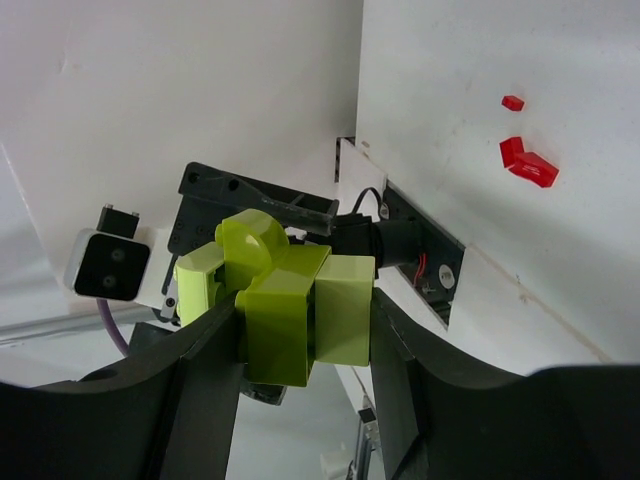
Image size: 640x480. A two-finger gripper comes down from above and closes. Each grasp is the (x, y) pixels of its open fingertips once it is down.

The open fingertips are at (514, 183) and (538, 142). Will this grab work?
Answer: Yes

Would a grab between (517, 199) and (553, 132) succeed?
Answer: Yes

